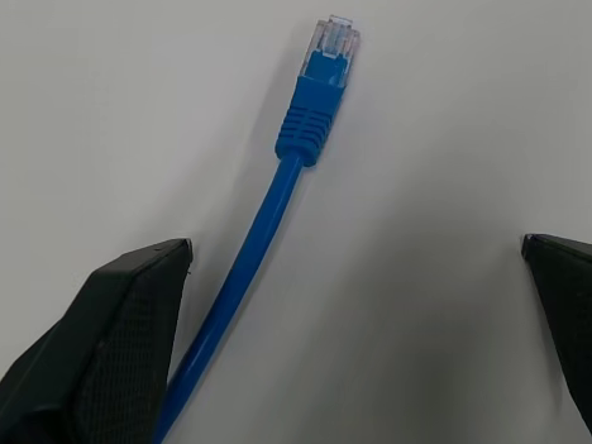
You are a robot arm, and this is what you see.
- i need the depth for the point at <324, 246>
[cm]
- About 11.0 cm
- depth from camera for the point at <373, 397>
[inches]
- About 4.0 in
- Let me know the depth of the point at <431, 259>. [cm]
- About 10.7 cm
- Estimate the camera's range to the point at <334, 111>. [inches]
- About 4.3 in
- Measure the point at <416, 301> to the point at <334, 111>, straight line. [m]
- About 0.045 m
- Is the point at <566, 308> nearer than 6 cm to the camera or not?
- No
